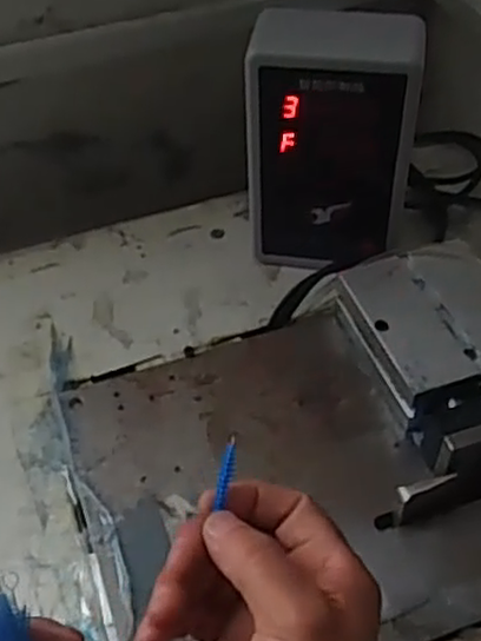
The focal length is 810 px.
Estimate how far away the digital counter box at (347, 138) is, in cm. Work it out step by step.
Endpoints: (322, 10), (322, 266)
Real span ≈ 17.6 cm
Apparent span = 266 − 10 = 256 px
Depth = focal length × real span / apparent span = 810 × 17.6 / 256 = 55.7 cm
